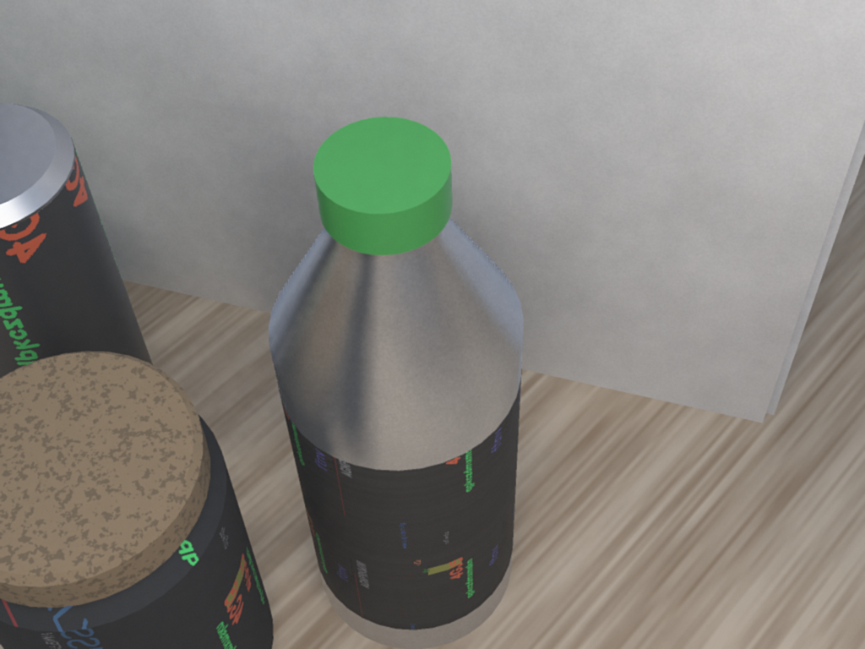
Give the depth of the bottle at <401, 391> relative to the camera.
about 27.9 centimeters

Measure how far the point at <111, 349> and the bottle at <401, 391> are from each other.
about 14.3 centimeters

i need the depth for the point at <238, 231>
about 43.7 centimeters

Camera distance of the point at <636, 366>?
about 42.9 centimeters

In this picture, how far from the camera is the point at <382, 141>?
about 26.4 centimeters

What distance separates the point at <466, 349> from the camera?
about 28.1 centimeters

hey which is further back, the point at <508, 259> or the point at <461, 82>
the point at <508, 259>

